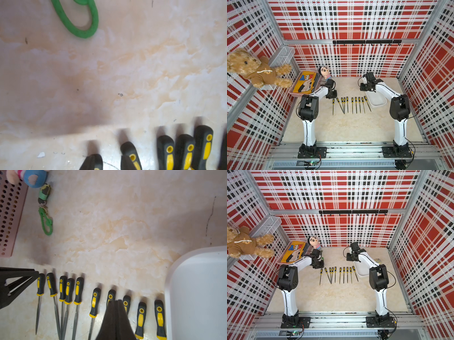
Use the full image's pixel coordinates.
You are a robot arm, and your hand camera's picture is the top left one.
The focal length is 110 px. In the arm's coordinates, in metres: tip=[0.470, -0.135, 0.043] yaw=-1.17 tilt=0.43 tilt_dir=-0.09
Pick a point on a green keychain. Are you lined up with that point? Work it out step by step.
Green keychain: at (81, 23)
Where the gripper would land: (101, 143)
Offset right in the picture ≈ -0.018 m
Offset up in the picture ≈ 0.116 m
Picture right, in the arm's axes = (cos(yaw), sin(yaw)) = (cos(-1.17), sin(-1.17)) = (0.390, -0.921)
Picture up, in the arm's axes = (-sin(yaw), cos(yaw)) = (0.921, 0.390)
Move = offset right × picture right + offset up × picture up = -0.018 × (0.390, -0.921) + 0.116 × (0.921, 0.390) = (0.100, 0.062) m
Goal = tip + move = (0.470, -0.135) + (0.100, 0.062) = (0.570, -0.073) m
Distance to move = √(0.100² + 0.062²) = 0.118 m
Lined up (within 0.02 m)? 0.118 ≥ 0.02, so no
